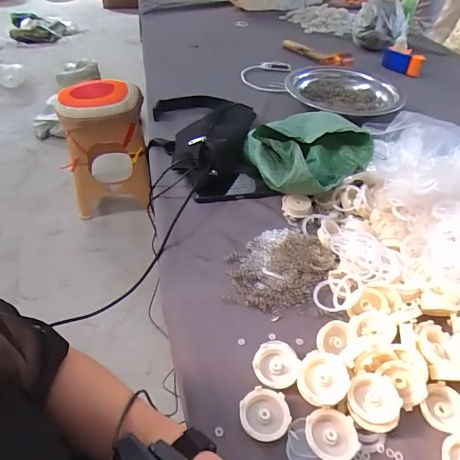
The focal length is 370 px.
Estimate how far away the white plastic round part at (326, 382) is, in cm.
42.1
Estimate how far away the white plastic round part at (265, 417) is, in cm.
41.6
